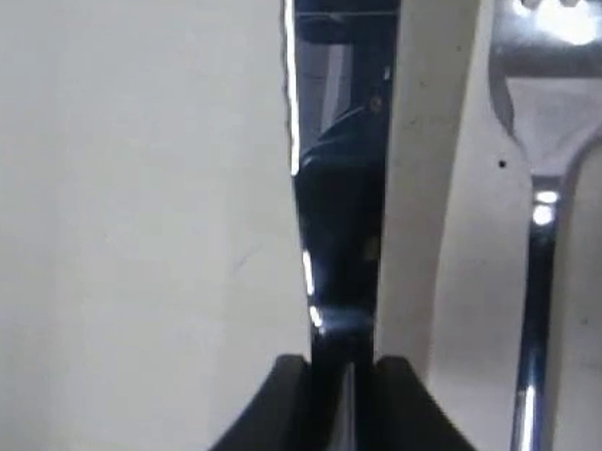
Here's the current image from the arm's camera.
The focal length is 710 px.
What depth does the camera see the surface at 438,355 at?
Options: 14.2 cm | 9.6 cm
14.2 cm
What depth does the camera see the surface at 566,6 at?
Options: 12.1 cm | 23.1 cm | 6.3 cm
12.1 cm
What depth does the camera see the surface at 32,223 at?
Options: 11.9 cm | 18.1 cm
18.1 cm
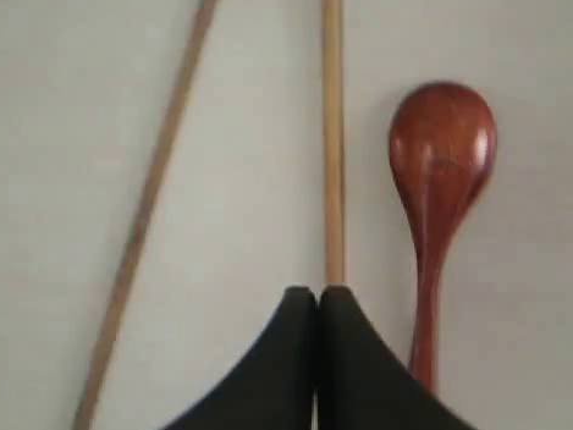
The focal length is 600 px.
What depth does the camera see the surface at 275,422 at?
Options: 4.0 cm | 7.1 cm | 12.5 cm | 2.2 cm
7.1 cm
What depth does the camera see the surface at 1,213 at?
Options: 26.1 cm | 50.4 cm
26.1 cm
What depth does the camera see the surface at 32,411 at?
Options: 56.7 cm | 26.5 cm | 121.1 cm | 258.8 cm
26.5 cm
